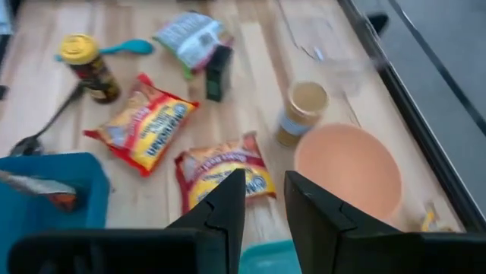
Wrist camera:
If you start at the packet at (205,164) and move toward the container at (80,54) in the picture, do you go down or up? Return JSON.

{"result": "up"}

To reach the orange bowl at (343,159) in this image, which way should the container at (80,54) go vertically? Return JSON.

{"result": "down"}

To bring the orange bowl at (343,159) to the container at (80,54), should the robot move it toward the left or the right side of the image? Return JSON.

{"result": "left"}

Seen in this image, does the gripper lie right or left of the packet at (205,164)? Return JSON.

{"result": "right"}

